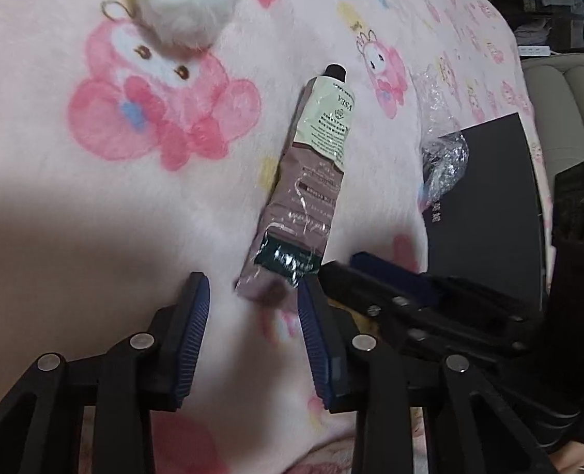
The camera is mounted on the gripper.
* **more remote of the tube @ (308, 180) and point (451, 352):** The tube @ (308, 180).
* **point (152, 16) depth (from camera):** 8.3 centimetres.
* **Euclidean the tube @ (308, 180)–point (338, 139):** 3.3 centimetres.
